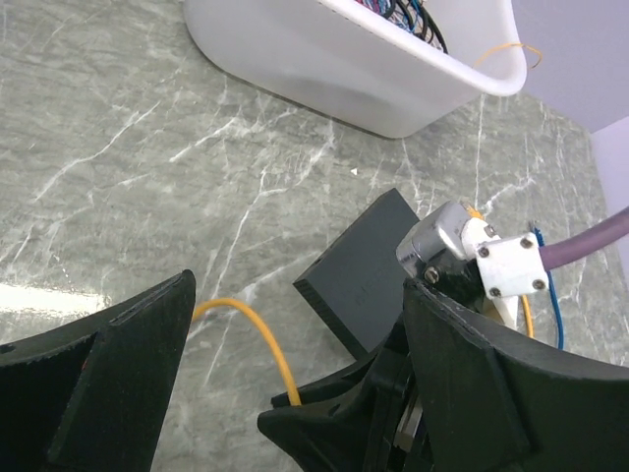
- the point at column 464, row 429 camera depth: 9.0 cm
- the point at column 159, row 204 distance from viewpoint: 31.2 cm
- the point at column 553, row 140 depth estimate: 70.8 cm
